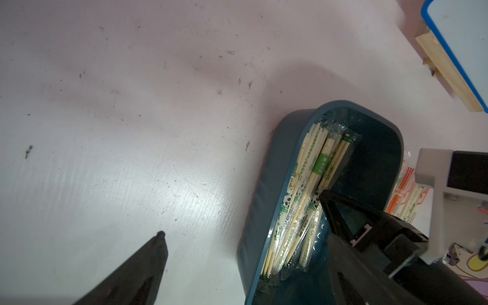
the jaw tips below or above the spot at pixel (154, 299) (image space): Above.
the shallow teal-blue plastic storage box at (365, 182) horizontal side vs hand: Right.
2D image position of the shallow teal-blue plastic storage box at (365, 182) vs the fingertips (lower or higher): Higher.
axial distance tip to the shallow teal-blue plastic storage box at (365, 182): 133 millimetres.
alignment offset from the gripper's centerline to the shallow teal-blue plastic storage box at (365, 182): Right 171 millimetres and down 59 millimetres.
